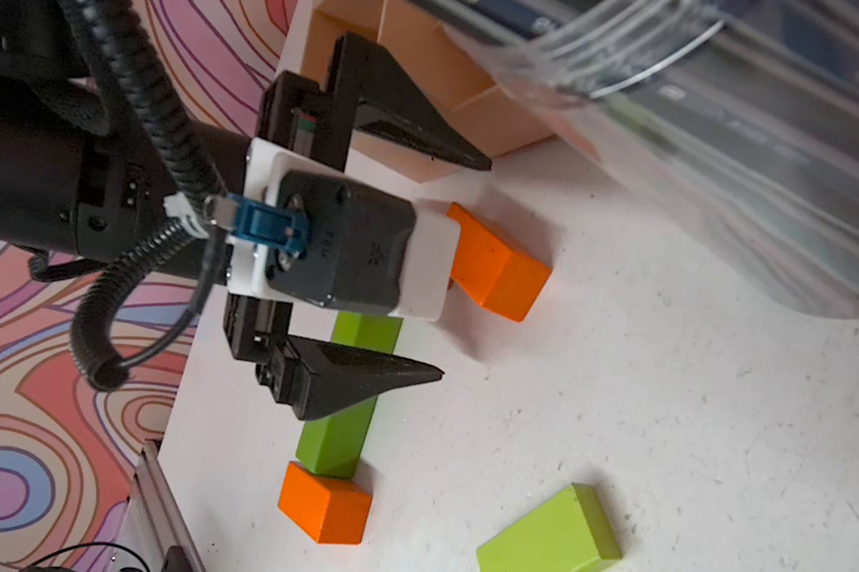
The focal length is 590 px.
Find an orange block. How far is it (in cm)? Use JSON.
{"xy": [501, 274], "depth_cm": 27.1}
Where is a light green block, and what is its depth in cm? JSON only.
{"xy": [553, 547], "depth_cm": 23.4}
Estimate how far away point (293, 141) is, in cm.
21.9
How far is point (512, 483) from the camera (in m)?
0.275
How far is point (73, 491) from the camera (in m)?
0.701
